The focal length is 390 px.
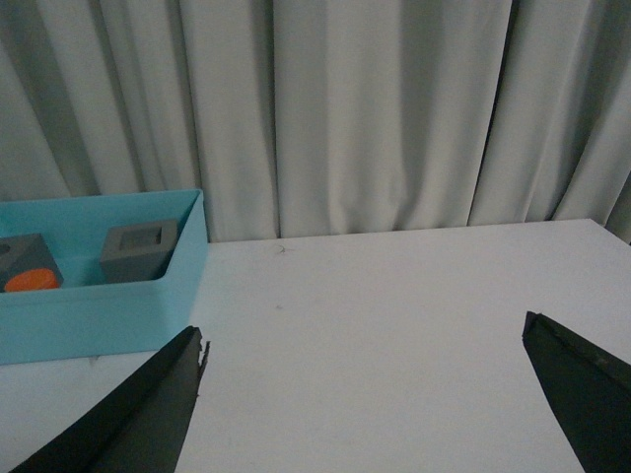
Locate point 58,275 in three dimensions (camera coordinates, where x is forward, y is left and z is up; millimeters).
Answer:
(560, 370, -49)

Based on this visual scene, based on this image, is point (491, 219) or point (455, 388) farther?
point (491, 219)

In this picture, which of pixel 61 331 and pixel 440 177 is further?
pixel 440 177

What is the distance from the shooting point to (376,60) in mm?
525

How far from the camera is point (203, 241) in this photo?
59.2cm

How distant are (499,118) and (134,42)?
496 millimetres

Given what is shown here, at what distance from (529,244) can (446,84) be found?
29.0 centimetres

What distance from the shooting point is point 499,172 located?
0.61 meters

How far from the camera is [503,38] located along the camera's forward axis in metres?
0.50

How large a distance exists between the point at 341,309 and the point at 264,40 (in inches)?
14.31

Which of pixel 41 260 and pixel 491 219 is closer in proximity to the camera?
pixel 41 260

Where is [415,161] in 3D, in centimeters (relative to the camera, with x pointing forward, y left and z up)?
(60.8, -15.4, 12.4)

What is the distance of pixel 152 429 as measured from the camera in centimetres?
7.5

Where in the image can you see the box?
(100, 313)

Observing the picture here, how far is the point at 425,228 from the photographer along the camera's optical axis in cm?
67.9

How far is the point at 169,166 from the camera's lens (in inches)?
22.20

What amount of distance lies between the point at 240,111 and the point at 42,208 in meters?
0.33

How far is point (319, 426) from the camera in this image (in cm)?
36.7
